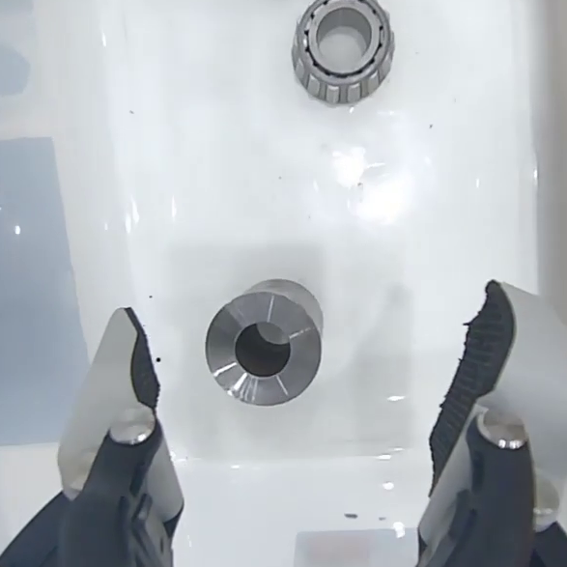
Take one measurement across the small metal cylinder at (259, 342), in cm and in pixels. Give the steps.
Real size ≈ 3.8 cm
Opposite edges: (206, 342), (321, 342)
Size in pixels = 321 - 206 = 115 px
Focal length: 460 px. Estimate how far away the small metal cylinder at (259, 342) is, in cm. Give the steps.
Depth = focal length * real size / size in pixels = 460 * 3.8 / 115 = 15.2 cm
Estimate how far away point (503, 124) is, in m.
0.18
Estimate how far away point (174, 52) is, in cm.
18.4
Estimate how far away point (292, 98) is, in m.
0.18
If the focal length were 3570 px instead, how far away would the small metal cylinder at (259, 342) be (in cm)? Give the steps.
Depth = focal length * real size / size in pixels = 3570 * 3.8 / 115 = 118.0 cm
